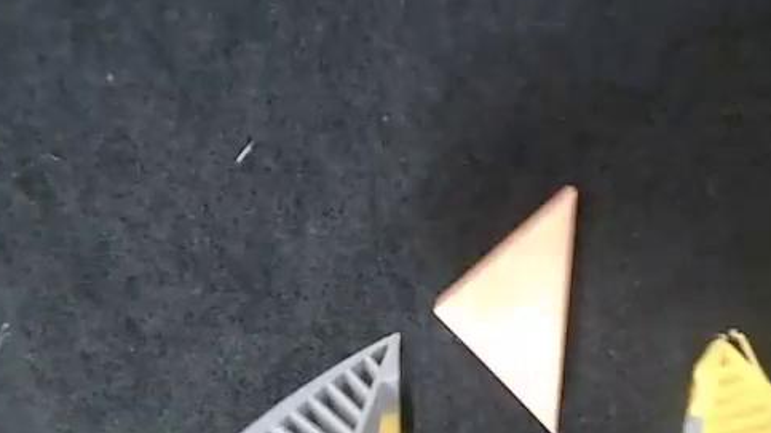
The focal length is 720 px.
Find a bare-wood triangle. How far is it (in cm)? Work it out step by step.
Pixel: (519, 305)
Opposite edges: (435, 299), (567, 311)
Span in the image = sqrt((567 - 435)^2 + (311 - 299)^2) = 133 px
Actual span: about 2.6 cm
Depth = focal length * actual span / span in the image = 720 * 2.6 / 133 = 14.1 cm
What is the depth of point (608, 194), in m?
0.135
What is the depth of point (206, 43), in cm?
12.9
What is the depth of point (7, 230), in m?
0.140
